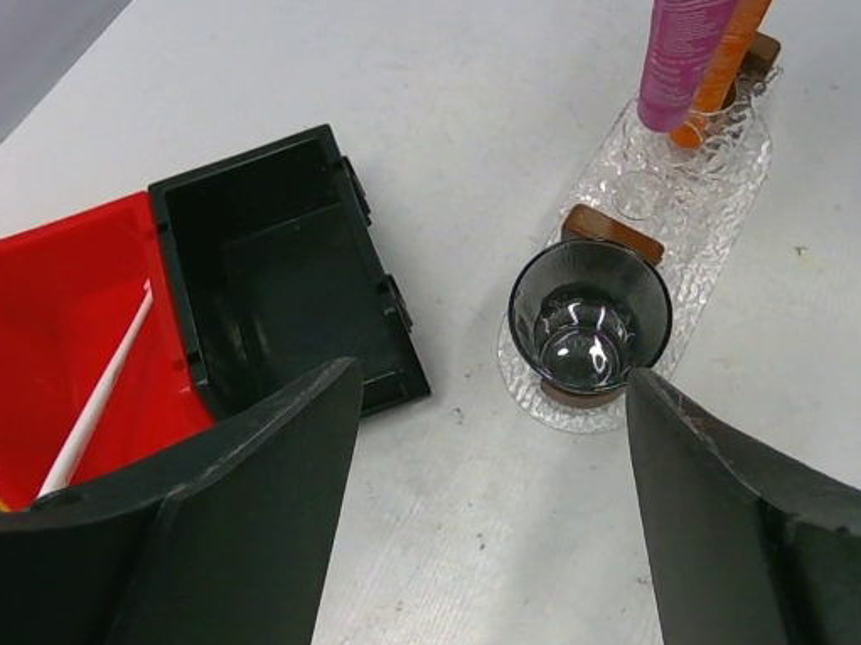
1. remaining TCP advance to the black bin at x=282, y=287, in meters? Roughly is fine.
I'd say 0.22 meters.
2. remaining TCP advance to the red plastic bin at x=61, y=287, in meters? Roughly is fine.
I'd say 0.20 meters.
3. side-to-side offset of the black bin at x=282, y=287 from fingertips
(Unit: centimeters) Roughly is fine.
It's 16 centimeters left.
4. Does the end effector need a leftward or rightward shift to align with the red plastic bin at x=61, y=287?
It's left for the red plastic bin at x=61, y=287.
